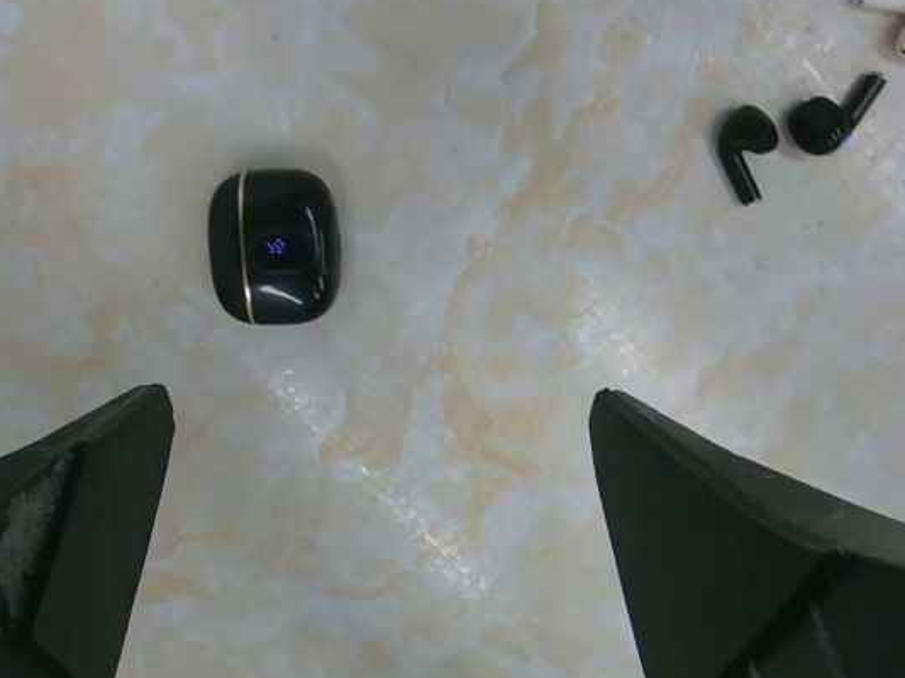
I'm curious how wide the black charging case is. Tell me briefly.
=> Looks like 44 mm.
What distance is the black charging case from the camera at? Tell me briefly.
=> Somewhere near 245 mm.
